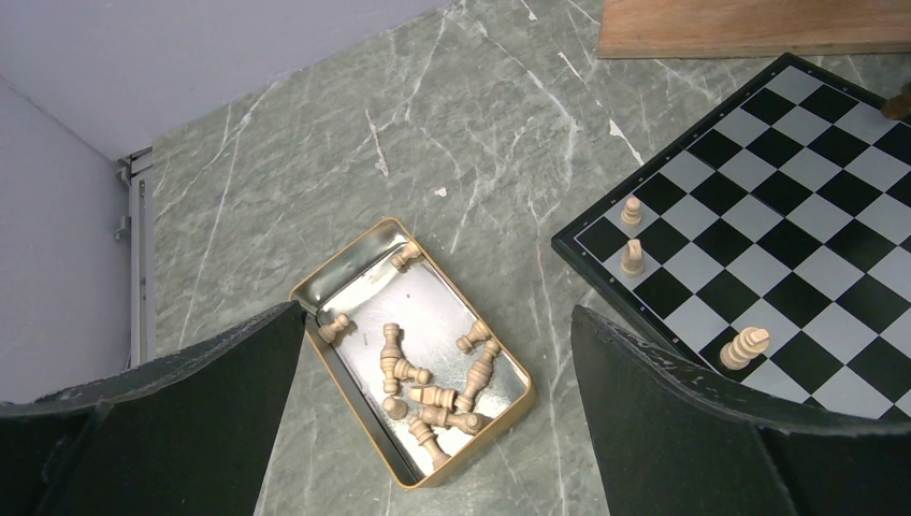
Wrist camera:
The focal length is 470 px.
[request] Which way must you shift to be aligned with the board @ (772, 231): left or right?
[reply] right
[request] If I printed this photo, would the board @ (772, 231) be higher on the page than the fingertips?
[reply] yes
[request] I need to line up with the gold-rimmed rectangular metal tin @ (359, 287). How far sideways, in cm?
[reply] left 8.4 centimeters
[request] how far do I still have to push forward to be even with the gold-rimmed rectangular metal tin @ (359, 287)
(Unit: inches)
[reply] 6.7 inches
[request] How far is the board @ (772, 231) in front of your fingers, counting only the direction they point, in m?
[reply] 0.162 meters
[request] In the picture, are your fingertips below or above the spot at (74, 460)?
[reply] above
